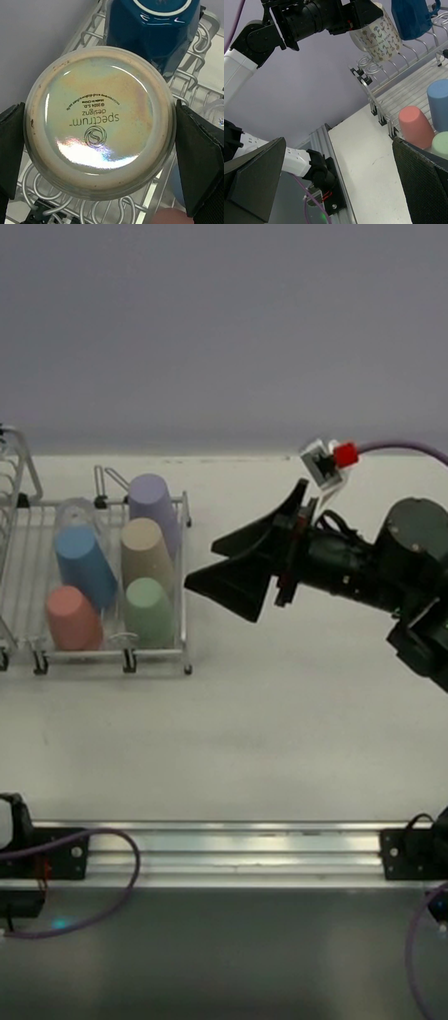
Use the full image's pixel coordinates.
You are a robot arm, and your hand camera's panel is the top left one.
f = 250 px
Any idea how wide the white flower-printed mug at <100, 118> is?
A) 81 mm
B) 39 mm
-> A
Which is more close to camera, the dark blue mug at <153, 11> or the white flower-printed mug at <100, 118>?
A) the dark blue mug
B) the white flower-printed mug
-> B
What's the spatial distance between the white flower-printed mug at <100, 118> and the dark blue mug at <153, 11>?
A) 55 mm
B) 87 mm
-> B
